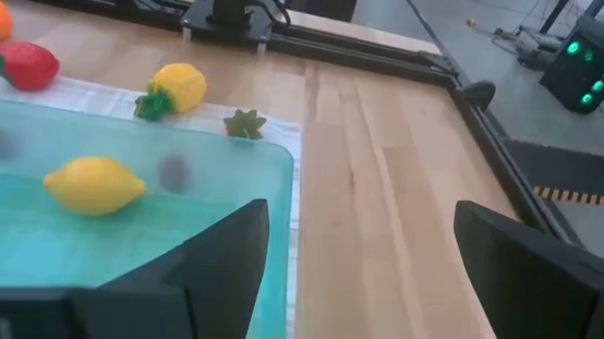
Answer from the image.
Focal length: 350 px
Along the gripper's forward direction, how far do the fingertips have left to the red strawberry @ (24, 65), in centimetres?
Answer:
23.4
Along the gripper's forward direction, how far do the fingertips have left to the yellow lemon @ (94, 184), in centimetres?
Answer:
12.6
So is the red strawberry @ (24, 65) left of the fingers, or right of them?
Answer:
left
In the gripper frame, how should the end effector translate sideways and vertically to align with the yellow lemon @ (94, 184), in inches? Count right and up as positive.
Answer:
[-6.7, -1.8]
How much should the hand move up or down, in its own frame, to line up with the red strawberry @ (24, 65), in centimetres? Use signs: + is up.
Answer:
2.6
